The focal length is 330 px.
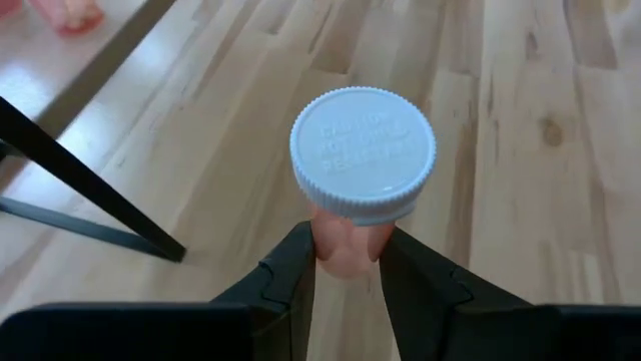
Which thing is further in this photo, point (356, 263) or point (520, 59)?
point (520, 59)

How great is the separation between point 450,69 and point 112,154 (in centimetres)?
33.2

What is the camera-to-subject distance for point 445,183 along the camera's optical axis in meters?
0.264

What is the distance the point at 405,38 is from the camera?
355 mm

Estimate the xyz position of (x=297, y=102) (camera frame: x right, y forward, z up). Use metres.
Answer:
(-0.024, 0.311, 0.077)

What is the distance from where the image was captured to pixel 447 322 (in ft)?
0.199

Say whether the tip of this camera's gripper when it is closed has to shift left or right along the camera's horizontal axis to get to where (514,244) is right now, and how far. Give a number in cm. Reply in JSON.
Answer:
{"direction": "right", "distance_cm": 13.1}

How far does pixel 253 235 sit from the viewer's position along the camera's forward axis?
0.804ft

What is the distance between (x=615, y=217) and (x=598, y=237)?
25 millimetres

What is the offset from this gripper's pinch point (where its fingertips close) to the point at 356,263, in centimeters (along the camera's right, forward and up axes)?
(0.0, -1.5, -0.4)

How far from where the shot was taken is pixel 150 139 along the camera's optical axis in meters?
0.294

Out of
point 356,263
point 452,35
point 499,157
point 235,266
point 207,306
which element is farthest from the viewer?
point 452,35

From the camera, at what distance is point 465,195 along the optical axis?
0.257 metres

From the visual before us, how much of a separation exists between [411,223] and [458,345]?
0.194 metres

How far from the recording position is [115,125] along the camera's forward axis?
0.303 metres

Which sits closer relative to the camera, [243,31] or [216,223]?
[216,223]

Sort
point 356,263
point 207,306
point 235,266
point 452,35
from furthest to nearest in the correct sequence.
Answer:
point 452,35 → point 235,266 → point 356,263 → point 207,306

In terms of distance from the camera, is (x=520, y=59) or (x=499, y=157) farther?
(x=520, y=59)

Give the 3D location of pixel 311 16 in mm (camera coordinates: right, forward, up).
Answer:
(-13, 380, 196)

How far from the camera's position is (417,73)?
1.075ft

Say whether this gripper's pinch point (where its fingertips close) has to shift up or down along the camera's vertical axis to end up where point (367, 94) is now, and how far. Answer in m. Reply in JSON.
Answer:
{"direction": "up", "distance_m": 0.037}

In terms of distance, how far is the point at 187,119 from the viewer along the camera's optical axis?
30.5 cm

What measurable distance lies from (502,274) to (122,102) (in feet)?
1.201

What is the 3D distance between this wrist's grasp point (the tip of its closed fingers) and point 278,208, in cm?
15.3

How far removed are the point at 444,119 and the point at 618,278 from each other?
0.564 feet

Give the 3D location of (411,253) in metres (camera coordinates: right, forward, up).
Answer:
(0.022, 0.081, -0.018)

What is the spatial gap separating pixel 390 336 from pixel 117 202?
17.7cm
